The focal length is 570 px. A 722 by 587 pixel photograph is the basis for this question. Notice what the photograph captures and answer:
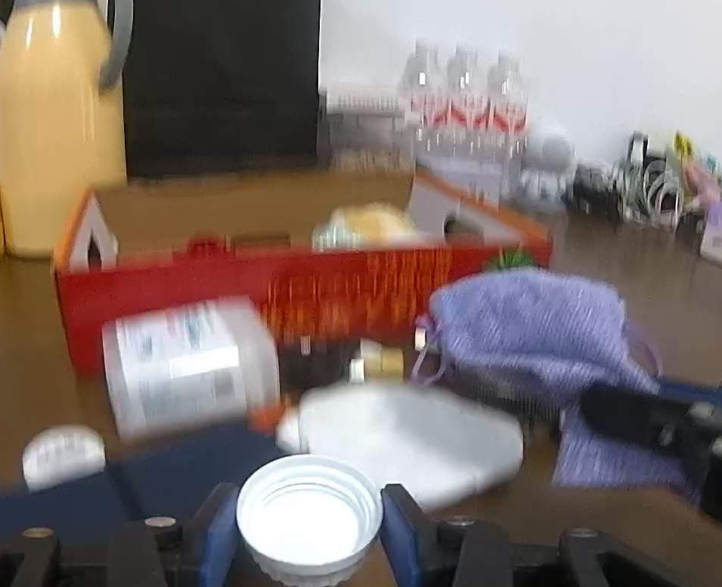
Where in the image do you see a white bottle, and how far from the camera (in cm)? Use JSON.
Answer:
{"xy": [185, 367], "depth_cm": 25.4}

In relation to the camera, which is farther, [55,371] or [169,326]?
[55,371]

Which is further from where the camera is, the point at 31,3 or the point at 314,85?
the point at 314,85

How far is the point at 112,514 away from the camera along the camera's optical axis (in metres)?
0.163

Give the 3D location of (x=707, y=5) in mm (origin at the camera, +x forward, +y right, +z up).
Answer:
(817, 658, 559)

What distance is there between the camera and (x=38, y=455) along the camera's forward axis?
225 millimetres

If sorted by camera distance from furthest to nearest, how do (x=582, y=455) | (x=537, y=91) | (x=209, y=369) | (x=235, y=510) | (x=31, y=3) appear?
(x=537, y=91), (x=31, y=3), (x=209, y=369), (x=582, y=455), (x=235, y=510)

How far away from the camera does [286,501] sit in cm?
13.6

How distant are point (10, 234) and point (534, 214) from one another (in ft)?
2.179

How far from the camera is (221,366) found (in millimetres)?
259

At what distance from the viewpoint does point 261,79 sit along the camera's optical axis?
631 millimetres

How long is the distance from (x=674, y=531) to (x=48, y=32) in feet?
2.003

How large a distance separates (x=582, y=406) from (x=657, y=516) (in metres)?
0.106

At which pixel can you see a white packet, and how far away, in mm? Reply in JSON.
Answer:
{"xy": [414, 445], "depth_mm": 253}

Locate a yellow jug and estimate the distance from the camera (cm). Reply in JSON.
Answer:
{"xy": [57, 118], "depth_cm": 46.0}

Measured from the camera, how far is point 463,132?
30.41 inches

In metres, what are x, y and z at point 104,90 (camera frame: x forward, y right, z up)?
(0.478, -0.239, 0.201)

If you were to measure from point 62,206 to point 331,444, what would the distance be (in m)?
0.393

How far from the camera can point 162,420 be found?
0.254 meters

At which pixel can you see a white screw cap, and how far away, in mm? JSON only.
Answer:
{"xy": [310, 522], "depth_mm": 132}

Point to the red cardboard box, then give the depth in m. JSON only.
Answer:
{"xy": [265, 280], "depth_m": 0.321}

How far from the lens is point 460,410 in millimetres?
274

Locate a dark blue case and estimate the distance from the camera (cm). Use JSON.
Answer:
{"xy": [165, 464], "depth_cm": 19.3}
